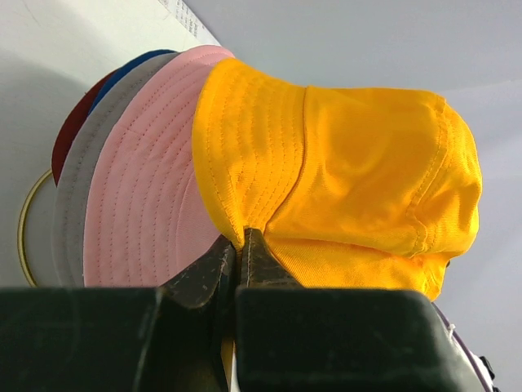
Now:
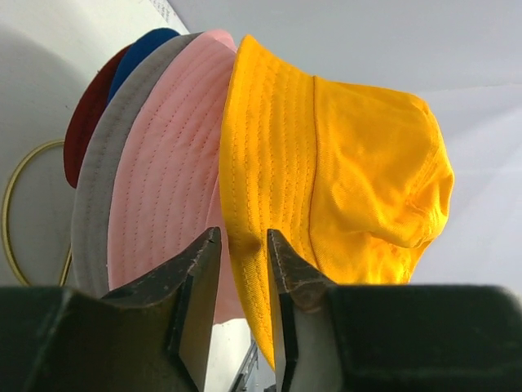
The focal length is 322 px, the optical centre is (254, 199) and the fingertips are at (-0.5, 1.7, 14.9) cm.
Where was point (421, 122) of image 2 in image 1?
[426, 122]
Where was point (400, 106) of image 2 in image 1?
[404, 107]
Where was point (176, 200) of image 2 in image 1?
[147, 212]
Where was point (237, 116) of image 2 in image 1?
[209, 123]
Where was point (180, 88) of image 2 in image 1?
[157, 103]
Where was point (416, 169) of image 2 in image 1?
[416, 176]
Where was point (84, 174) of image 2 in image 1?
[61, 187]
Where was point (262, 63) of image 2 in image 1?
[241, 79]
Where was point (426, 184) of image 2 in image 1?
[438, 194]
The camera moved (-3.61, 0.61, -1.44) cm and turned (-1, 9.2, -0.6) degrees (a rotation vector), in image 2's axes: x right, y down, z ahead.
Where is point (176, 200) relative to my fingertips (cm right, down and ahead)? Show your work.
Same point in image 1: (147, 212)
Lens distortion: small
Corrected for the turn = (147, 212) rotated by (1, -9.2, 0.6) degrees = (86, 206)
Parallax in x = 86 − 176 = -90 px
Pixels from centre = 86 − 254 = -168 px
Depth = (focal length × move right − pixels from centre × move ahead) ÷ parallax = (322 × (-3.61) − (-168) × (-1.44)) ÷ (-90) = (-1162.42 − 241.92) ÷ (-90) = -1404.34 ÷ (-90) = 15.6 cm
Right of the camera = (x − centre x) × depth ÷ focal length = (176 − 254) × 15.6 ÷ 322 = -3.8 cm
Down from the camera = (y − centre y) × depth ÷ focal length = (200 − 199) × 15.6 ÷ 322 = 0.0 cm
From the fingertips = (right, down, depth) − fingertips = (-3.8, 0.0, 15.6) − (-0.5, 1.7, 14.9) = (-3.3, -1.7, 0.7) cm
Between the fingers? no
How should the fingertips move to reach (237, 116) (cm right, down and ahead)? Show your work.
Same point in image 1: (209, 123)
Lens distortion: small
Corrected for the turn = (209, 123) rotated by (1, -9.2, 0.6) degrees = (155, 113)
Parallax in x = 155 − 237 = -82 px
Pixels from centre = 155 − 254 = -99 px
Depth = (focal length × move right − pixels from centre × move ahead) ÷ parallax = (322 × (-3.61) − (-99) × (-1.44)) ÷ (-82) = (-1162.42 − 142.56) ÷ (-82) = -1304.98 ÷ (-82) = 15.9 cm
Right of the camera = (x − centre x) × depth ÷ focal length = (237 − 254) × 15.9 ÷ 322 = -0.8 cm
Down from the camera = (y − centre y) × depth ÷ focal length = (116 − 199) × 15.9 ÷ 322 = -4.1 cm
From the fingertips = (right, down, depth) − fingertips = (-0.8, -4.1, 15.9) − (-0.5, 1.7, 14.9) = (-0.3, -5.8, 1.0) cm
Between the fingers? no
